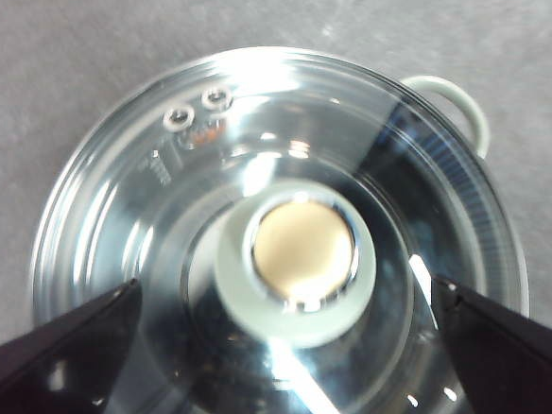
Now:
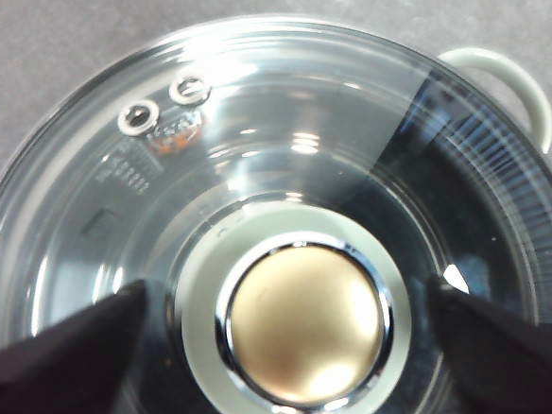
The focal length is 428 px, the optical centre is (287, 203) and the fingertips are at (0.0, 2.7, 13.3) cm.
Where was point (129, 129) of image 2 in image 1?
[172, 127]
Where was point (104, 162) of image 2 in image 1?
[149, 153]
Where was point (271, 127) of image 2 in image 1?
[273, 134]
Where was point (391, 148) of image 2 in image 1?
[370, 157]
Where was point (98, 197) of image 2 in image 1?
[137, 182]
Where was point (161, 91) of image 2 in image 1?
[195, 99]
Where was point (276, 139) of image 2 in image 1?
[276, 144]
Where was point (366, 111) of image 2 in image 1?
[349, 123]
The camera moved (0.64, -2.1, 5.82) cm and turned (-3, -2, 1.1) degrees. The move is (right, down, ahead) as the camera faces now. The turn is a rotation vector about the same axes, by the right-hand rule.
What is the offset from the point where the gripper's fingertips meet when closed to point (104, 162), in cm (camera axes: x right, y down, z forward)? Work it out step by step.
Same point in image 1: (149, 153)
Lens distortion: small
Corrected for the turn = (149, 153) rotated by (3, 2, -1.1) degrees = (163, 133)
Disparity in x = 163 - 104 = 59 px
Pixels from centre = 163 - 287 = -124 px
Depth = (focal length * move right - pixels from centre * move ahead) / disparity = (428 * 0.64 - (-124) * 5.82) / 59 = (273.92 - (-721.68)) / 59 = 995.6 / 59 = 16.9 cm
Right of the camera = (x - centre x) * depth / focal length = (104 - 287) * 16.9 / 428 = -7.2 cm
Down from the camera = (y - centre y) * depth / focal length = (162 - 203) * 16.9 / 428 = -1.6 cm
Offset = (right, down, depth) - fingertips = (-7.2, -1.6, 16.9) - (0.0, 2.7, 13.3) = (-7.2, -4.3, 3.6) cm
Between the fingers? no
